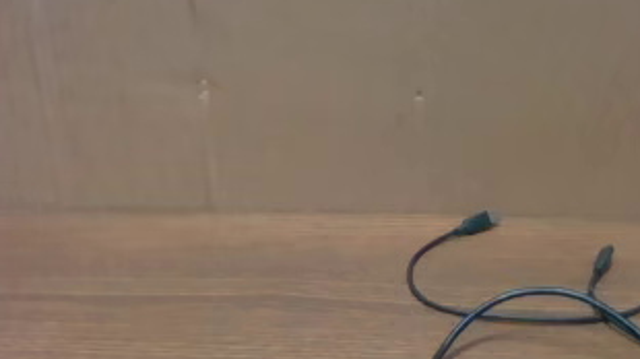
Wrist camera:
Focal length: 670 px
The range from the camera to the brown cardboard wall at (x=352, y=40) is 59 cm.
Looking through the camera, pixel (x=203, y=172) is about 65 cm away.
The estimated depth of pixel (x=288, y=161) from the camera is 63 cm.
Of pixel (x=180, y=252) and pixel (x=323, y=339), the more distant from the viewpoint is pixel (x=180, y=252).
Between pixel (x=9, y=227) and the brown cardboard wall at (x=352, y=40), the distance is 35 cm.
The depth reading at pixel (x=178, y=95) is 62 cm.
